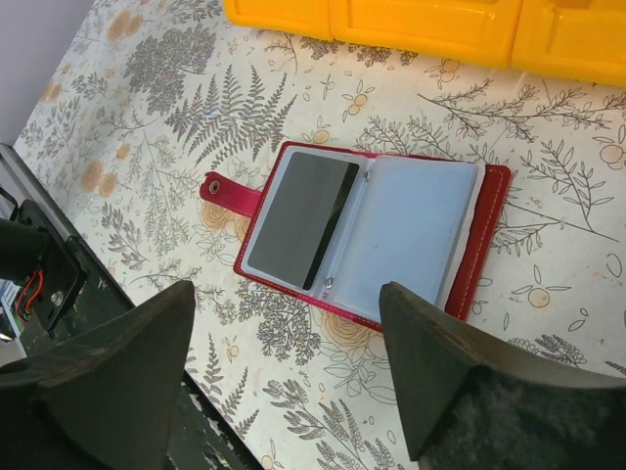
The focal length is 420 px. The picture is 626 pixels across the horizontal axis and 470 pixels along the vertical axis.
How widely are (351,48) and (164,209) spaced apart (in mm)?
207

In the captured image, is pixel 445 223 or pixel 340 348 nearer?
pixel 445 223

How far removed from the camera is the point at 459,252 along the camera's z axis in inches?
8.61

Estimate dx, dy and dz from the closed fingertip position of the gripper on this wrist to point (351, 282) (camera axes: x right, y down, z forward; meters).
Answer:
(0.031, 0.007, 0.097)

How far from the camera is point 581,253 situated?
20.3 centimetres

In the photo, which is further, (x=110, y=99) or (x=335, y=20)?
(x=110, y=99)

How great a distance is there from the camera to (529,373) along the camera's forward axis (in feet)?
0.23

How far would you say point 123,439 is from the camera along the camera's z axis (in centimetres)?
8.5

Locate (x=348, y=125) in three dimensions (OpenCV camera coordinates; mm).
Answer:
(24, -75, 295)

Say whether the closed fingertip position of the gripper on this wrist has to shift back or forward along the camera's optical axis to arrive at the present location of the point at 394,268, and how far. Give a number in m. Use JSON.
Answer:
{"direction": "forward", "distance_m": 0.085}

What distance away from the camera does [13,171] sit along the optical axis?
0.58 metres

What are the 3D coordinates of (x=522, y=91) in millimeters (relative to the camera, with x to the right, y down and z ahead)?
(116, -79, 240)

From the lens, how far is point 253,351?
280 mm

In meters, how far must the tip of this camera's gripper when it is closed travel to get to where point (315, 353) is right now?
0.12

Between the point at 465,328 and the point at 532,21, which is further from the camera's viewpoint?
the point at 532,21

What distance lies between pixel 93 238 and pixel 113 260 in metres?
0.05

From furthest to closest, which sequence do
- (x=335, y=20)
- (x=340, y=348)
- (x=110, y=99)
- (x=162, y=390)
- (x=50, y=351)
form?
1. (x=110, y=99)
2. (x=335, y=20)
3. (x=340, y=348)
4. (x=162, y=390)
5. (x=50, y=351)

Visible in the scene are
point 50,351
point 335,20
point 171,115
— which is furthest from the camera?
point 171,115

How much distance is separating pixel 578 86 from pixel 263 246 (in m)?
0.20

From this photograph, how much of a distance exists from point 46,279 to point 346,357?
0.35 metres

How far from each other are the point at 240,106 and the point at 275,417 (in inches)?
9.79

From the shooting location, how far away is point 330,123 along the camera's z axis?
30.3 cm

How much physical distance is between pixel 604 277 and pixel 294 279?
0.16m

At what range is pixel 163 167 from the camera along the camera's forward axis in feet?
1.28

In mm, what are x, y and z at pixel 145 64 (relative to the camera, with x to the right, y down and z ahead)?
(-191, -194, 469)

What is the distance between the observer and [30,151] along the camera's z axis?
0.57 m

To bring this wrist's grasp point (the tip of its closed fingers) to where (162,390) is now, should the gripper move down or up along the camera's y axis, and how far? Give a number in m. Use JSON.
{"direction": "down", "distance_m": 0.022}
